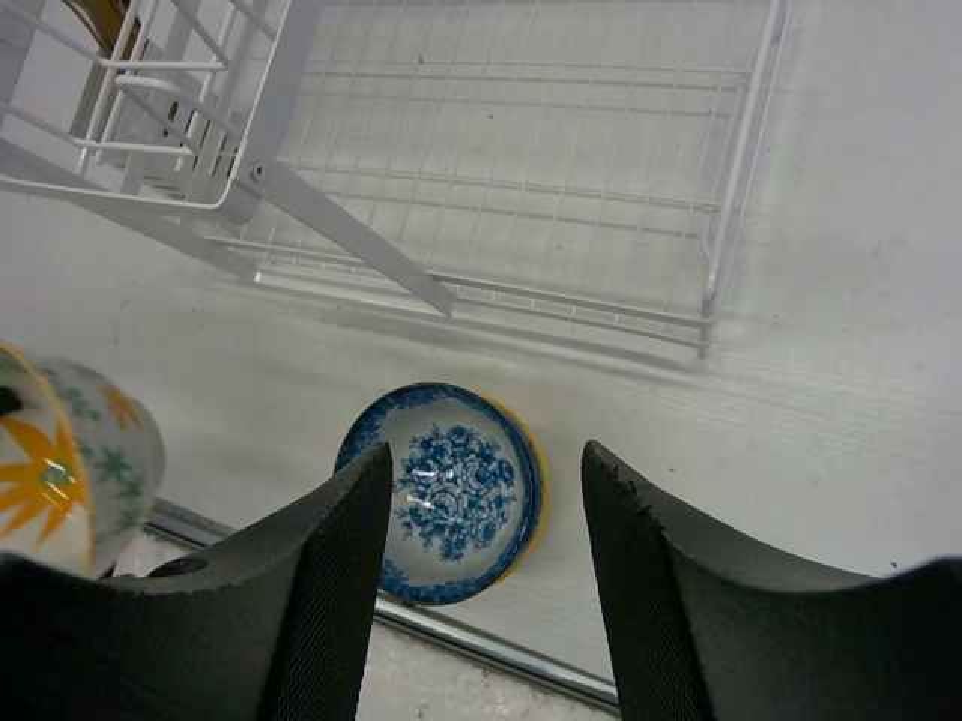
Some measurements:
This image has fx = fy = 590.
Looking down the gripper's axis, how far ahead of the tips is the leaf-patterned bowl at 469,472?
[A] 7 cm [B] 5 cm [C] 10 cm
C
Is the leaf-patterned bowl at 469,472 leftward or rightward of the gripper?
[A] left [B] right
A
